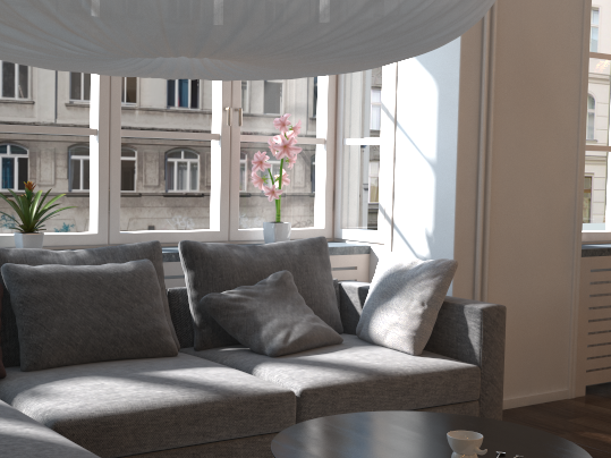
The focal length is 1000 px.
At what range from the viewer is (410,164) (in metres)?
5.15

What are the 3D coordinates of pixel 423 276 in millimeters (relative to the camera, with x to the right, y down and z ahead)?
(513, 206, 4391)

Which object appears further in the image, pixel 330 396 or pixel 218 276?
pixel 218 276

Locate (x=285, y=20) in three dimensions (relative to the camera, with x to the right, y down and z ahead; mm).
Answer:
(-39, -394, 1899)

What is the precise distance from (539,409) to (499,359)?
1.04 meters

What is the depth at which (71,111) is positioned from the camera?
5308 cm

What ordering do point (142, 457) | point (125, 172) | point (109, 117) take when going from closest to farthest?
point (142, 457) < point (109, 117) < point (125, 172)

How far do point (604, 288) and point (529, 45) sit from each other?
1440 millimetres

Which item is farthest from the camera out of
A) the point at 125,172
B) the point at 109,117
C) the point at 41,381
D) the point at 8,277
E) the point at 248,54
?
the point at 125,172

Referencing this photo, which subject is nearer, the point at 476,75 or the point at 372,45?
the point at 372,45

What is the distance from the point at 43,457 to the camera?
8.59 feet

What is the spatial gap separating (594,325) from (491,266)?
90 centimetres

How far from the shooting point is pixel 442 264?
438 centimetres

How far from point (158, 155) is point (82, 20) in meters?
52.3

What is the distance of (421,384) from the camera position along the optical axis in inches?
159

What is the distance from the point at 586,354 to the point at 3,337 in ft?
10.6

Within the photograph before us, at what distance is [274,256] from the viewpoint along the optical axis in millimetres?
4672

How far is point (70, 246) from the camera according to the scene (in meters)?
4.74

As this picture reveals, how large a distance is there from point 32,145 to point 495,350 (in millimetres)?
51176

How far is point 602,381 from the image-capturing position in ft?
18.5

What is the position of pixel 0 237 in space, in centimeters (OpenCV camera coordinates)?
(-139, 4, 452)

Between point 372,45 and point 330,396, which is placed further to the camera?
point 330,396

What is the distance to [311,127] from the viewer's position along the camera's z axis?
54.3 metres
